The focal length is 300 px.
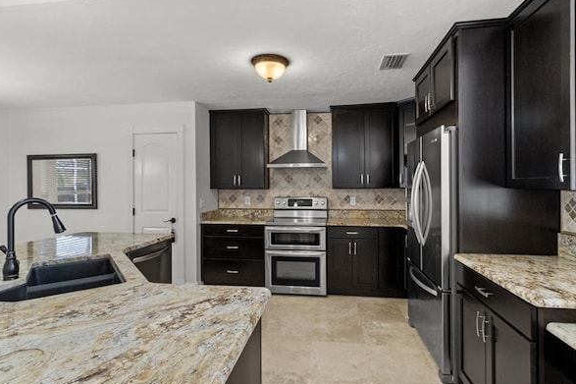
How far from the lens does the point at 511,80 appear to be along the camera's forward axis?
1866 millimetres

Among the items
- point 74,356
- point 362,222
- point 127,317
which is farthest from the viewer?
point 362,222

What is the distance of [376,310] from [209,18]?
3088 mm

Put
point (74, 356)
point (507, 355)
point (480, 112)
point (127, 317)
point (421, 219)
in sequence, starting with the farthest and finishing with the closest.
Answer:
1. point (421, 219)
2. point (480, 112)
3. point (507, 355)
4. point (127, 317)
5. point (74, 356)

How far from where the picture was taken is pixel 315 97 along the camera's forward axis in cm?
369

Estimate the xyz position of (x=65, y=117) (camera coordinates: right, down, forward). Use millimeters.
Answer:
(-3017, -1008, 4155)

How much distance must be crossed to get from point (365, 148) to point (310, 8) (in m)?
2.38

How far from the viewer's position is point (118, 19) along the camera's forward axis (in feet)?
6.62

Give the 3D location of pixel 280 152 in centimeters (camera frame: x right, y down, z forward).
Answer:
(-11, -59, 452)

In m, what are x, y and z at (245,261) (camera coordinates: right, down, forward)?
(-0.54, 0.90, 3.86)

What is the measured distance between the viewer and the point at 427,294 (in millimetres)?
2272

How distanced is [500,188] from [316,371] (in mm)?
1794

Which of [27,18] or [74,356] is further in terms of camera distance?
[27,18]

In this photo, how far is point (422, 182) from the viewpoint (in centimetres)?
229

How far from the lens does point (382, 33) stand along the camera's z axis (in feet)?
7.10

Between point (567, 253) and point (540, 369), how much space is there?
96 centimetres

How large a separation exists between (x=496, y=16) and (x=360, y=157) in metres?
2.25

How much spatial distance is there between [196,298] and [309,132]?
3.63 meters

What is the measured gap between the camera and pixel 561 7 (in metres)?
1.45

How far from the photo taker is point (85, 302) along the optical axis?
3.58 ft

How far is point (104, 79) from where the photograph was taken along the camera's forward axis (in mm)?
3106

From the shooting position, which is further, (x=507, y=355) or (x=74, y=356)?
(x=507, y=355)

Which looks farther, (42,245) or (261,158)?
(261,158)
